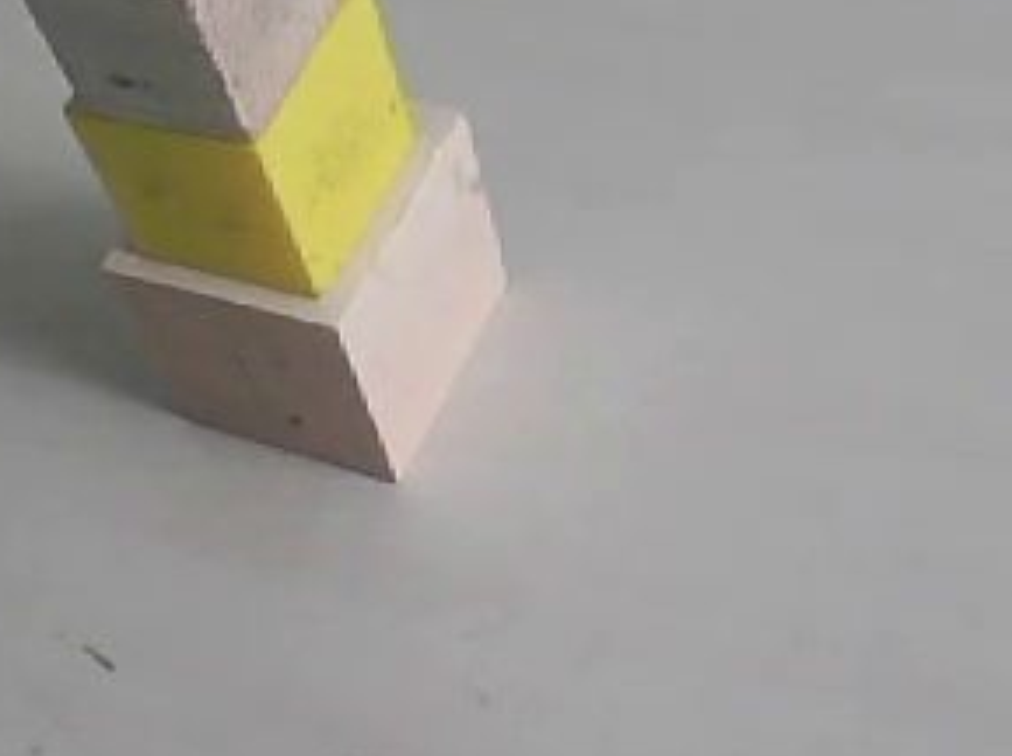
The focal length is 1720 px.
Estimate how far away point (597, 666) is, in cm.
47.1
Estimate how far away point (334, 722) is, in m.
0.483
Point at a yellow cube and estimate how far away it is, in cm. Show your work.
Position in the image: (271, 211)
Edges: (129, 230), (405, 101)
Apparent span = √((405 − 129)² + (230 − 101)²) = 305 px
Physical span ≈ 8.3 cm
Depth = focal length × physical span ÷ apparent span = 1720 × 8.3 ÷ 305 = 46.8 cm
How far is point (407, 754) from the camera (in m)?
0.471
